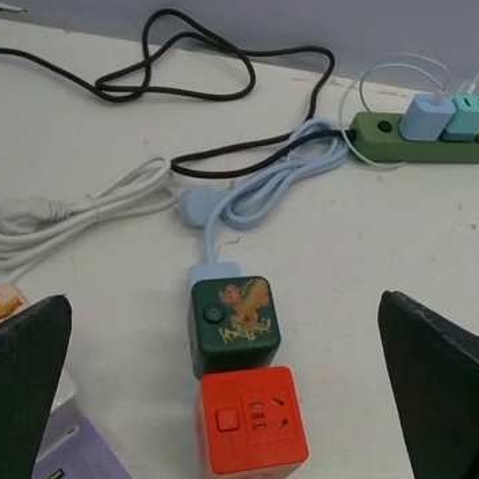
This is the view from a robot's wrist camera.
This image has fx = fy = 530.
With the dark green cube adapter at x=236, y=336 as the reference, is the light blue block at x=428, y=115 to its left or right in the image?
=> Right.
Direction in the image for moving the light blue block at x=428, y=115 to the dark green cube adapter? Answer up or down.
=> Down.
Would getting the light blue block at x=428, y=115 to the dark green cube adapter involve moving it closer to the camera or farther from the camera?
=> Closer.
